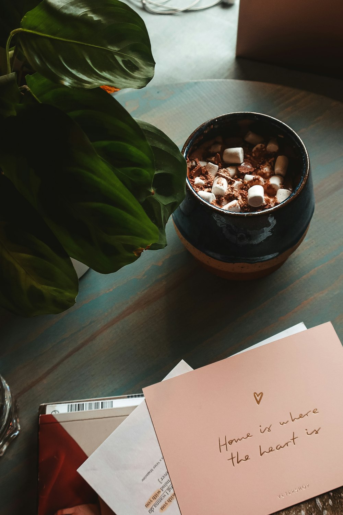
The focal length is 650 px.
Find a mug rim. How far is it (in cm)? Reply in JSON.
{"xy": [260, 116], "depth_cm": 45.8}
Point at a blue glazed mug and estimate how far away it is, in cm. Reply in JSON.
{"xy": [247, 230], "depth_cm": 41.7}
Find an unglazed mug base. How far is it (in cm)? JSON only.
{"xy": [238, 267], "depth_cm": 44.4}
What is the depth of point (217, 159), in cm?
47.3
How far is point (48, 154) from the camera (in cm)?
34.6
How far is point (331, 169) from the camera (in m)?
0.53
